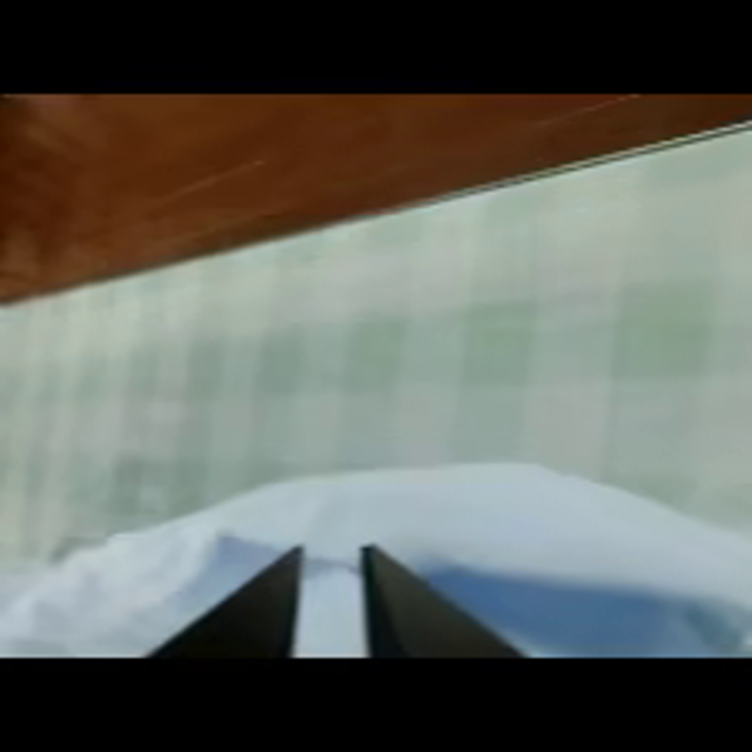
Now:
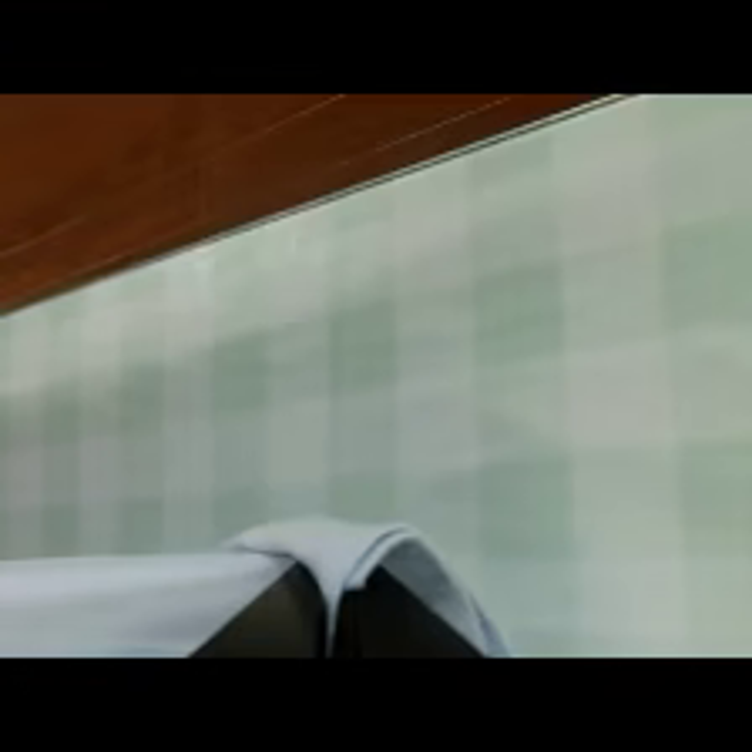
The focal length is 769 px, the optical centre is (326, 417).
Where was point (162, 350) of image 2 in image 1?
[403, 305]
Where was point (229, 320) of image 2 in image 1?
[490, 279]
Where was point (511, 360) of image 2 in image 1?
out of view
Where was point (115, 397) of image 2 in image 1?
[342, 351]
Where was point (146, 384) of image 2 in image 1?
[379, 340]
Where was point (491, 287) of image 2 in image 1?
out of view
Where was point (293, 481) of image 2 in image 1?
[553, 470]
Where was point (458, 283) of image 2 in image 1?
out of view
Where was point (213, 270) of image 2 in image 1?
[475, 221]
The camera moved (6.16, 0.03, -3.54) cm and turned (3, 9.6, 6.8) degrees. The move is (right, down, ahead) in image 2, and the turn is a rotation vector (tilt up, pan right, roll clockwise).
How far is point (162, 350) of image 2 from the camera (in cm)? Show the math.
Same point in image 1: (403, 305)
Lens distortion: small
Without the rotation = (403, 305) rotated by (-3, -9.6, -6.8) degrees = (263, 345)
Disparity in x = 263 - 162 = 101 px
Pixels from centre = 263 - 326 = -63 px
Depth = (focal length · move right - pixels from centre · move ahead) / disparity = (769 · 6.16 - (-63) · (-3.54)) / 101 = (4737.04 - 223.02) / 101 = 4514.02 / 101 = 44.7 cm
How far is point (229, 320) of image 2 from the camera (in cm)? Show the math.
Same point in image 1: (490, 279)
Lens distortion: small
Without the rotation = (490, 279) rotated by (-3, -9.6, -6.8) degrees = (344, 312)
Disparity in x = 344 - 229 = 115 px
Pixels from centre = 344 - 326 = 18 px
Depth = (focal length · move right - pixels from centre · move ahead) / disparity = (769 · 6.16 - 18 · (-3.54)) / 115 = (4737.04 - (-63.72)) / 115 = 4800.76 / 115 = 41.7 cm
